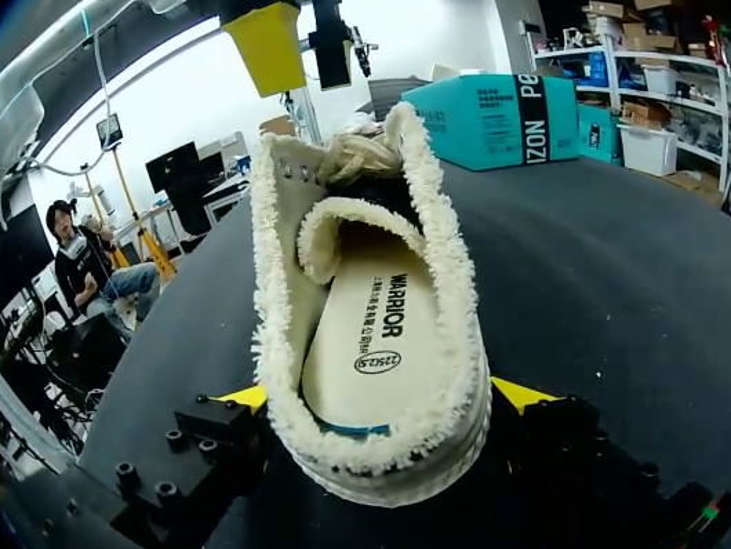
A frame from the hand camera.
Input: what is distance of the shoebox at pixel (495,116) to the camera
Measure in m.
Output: roughly 0.340 metres
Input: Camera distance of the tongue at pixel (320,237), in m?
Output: roughly 0.128 metres
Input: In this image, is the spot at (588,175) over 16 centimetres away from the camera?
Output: yep
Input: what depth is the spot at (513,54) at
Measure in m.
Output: roughly 2.502 metres
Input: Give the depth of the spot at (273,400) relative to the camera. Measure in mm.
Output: roughly 67 millimetres
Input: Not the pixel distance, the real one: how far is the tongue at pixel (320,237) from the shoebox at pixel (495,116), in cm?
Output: roughly 36.2 centimetres
